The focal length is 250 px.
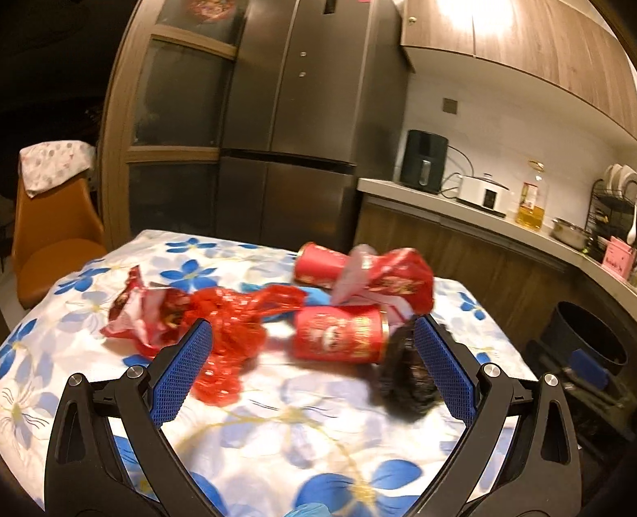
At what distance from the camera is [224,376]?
16.7cm

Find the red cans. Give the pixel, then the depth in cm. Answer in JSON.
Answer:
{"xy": [340, 335], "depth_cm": 21.5}

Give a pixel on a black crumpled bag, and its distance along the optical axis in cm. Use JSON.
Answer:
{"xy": [406, 371], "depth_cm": 18.2}

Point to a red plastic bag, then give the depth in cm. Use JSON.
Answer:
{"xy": [231, 334], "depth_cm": 18.6}

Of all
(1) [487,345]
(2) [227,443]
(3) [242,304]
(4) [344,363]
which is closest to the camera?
(2) [227,443]

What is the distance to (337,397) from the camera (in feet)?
0.66

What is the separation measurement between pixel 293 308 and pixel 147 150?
1040 millimetres

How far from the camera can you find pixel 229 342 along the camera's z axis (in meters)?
0.19

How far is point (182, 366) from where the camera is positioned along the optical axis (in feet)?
0.25

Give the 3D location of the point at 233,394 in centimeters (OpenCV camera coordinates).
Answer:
(-7.1, 11.6, 17.9)

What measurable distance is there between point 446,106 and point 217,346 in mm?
1546

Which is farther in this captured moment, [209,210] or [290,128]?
[209,210]

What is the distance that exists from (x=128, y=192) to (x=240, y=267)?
83.4cm

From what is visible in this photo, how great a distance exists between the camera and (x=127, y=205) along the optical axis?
31.97 inches

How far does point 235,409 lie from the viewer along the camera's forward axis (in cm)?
16.6

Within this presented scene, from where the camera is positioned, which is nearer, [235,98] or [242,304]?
[242,304]

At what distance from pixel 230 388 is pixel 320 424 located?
3.05 inches

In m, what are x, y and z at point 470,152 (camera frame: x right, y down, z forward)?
(0.846, -0.582, 1.101)

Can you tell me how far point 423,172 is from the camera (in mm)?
1030

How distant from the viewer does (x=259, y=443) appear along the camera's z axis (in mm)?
142
